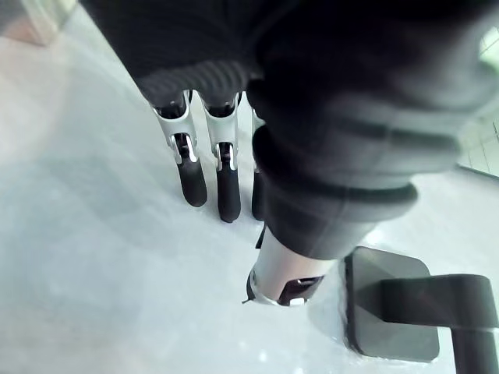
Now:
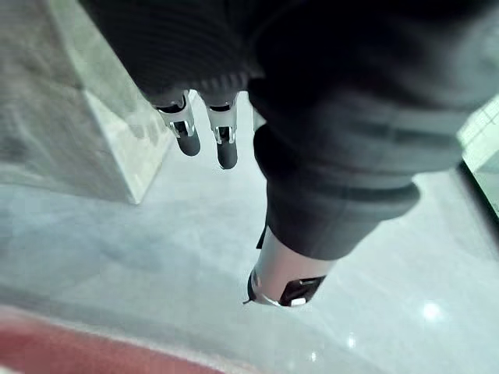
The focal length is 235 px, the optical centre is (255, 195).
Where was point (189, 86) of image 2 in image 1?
on the gripper
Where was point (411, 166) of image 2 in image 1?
on the gripper
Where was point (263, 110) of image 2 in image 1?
on the gripper
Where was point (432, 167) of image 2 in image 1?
on the gripper
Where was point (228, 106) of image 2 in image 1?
on the gripper
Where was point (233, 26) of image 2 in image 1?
on the gripper
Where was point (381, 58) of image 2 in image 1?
on the gripper
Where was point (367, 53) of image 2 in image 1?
on the gripper
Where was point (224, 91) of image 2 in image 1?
on the gripper
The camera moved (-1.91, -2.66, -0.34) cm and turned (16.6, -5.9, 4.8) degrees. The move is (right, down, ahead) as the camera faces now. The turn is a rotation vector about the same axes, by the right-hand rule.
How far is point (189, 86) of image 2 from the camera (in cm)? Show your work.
Same point in image 1: it moves with the camera, so can't triangulate
Estimated depth ~ 8.6 cm
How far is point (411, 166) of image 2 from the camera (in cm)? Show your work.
Same point in image 1: it moves with the camera, so can't triangulate
Estimated depth ~ 5.6 cm
